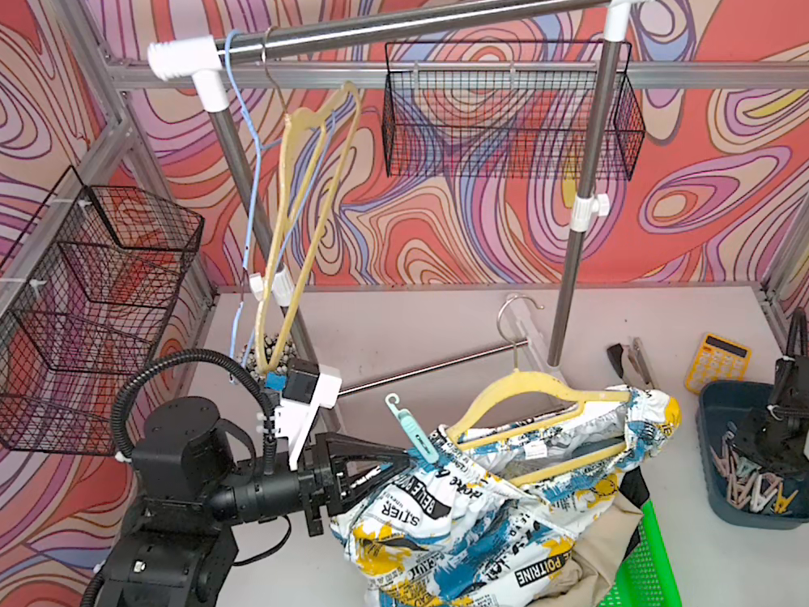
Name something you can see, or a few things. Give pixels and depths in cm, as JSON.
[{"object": "clothes rack with steel bar", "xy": [209, 60], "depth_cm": 48.7}]
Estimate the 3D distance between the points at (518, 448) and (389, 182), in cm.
64.0
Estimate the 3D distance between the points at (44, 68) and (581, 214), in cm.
74.3
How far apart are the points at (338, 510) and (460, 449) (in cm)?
13.1
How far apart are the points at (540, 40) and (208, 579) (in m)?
0.84
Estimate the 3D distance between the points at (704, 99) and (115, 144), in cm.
93.0
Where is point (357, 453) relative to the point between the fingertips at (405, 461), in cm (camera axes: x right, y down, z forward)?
-4.1, -1.3, -3.0
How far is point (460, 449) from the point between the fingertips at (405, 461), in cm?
5.8
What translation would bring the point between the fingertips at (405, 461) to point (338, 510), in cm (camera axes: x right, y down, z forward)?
-5.8, 3.9, -3.0
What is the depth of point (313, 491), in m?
0.51
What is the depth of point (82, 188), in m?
0.82
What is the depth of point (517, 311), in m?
1.14
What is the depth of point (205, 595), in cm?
45.9
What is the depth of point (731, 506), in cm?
90.4
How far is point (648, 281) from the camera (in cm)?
125.2
